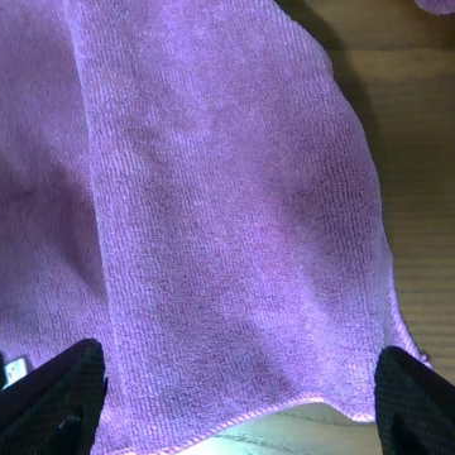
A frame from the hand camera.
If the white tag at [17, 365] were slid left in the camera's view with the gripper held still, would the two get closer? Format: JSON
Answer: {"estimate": "no"}
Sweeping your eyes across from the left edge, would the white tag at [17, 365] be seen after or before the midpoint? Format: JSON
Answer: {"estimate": "before"}
